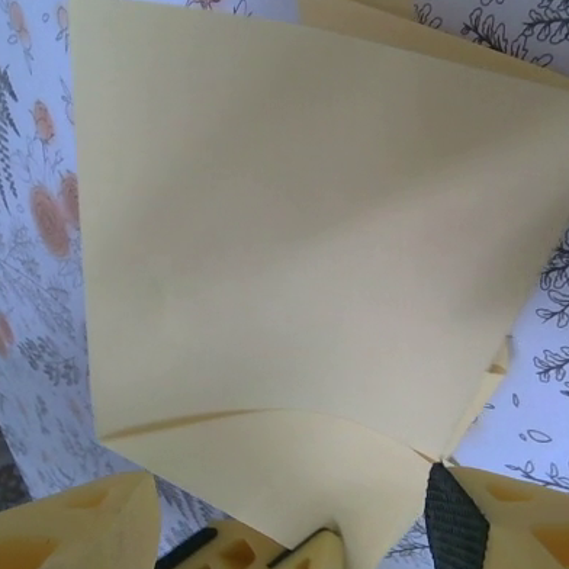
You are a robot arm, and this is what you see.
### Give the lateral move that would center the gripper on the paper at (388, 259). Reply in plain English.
It's 2.2 centimetres right.

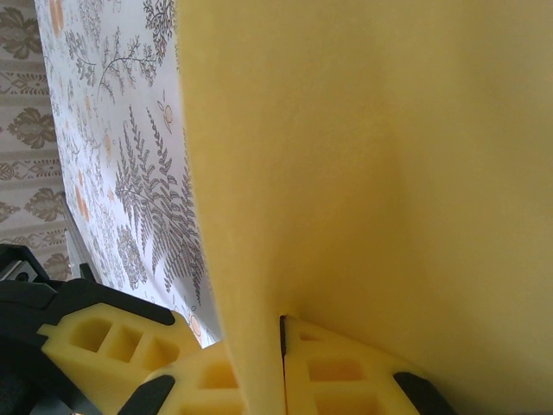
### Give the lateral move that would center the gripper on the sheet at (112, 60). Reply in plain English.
It's 9.8 centimetres left.

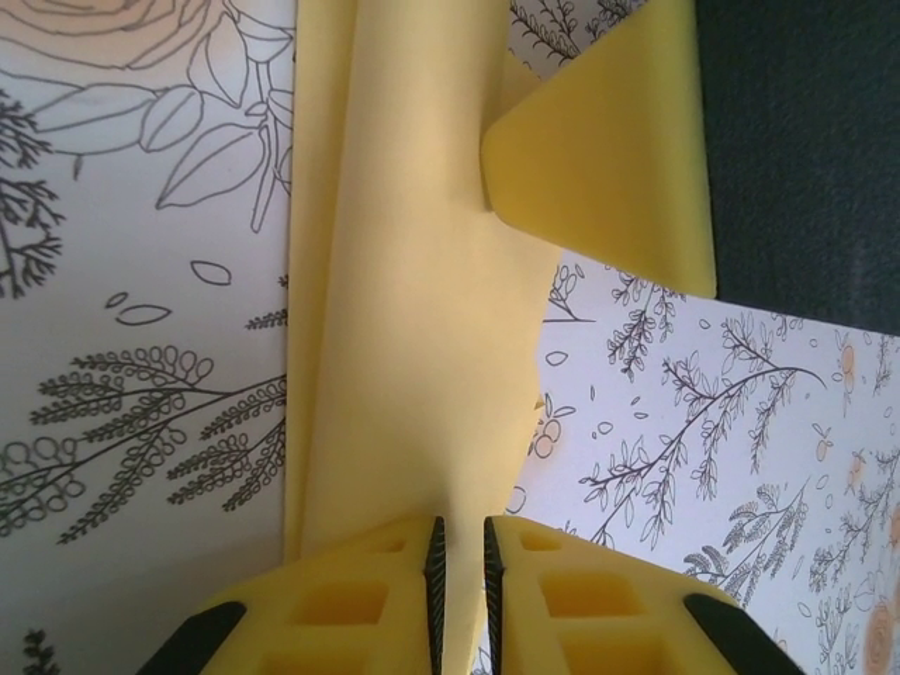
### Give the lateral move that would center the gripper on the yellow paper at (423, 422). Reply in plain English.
It's 0.7 centimetres left.

